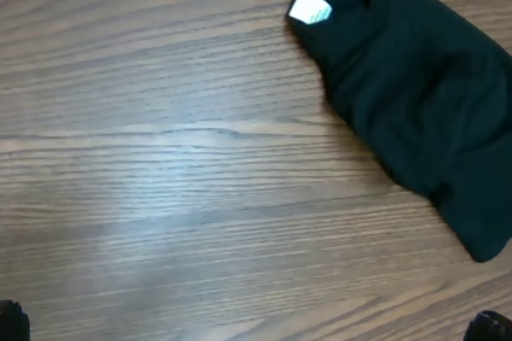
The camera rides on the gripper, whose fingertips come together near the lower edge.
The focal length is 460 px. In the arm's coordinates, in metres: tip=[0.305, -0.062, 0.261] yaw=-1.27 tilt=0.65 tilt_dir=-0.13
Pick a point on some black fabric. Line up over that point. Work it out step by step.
Black fabric: at (480, 142)
Where the gripper would land: (139, 250)
Offset right in the picture ≈ 0.324 m
Offset up in the picture ≈ 0.104 m
Picture right, in the arm's axes = (cos(yaw), sin(yaw)) = (cos(-1.27), sin(-1.27)) = (0.296, -0.955)
Picture up, in the arm's axes = (-sin(yaw), cos(yaw)) = (0.955, 0.296)
Move = offset right × picture right + offset up × picture up = 0.324 × (0.296, -0.955) + 0.104 × (0.955, 0.296) = (0.195, -0.279) m
Target = tip + move = (0.305, -0.062) + (0.195, -0.279) = (0.500, -0.341) m
Distance to move = √(0.195² + (-0.279)²) = 0.340 m
Lined up before the move (within 0.02 m)? 0.340 ≥ 0.02, so no
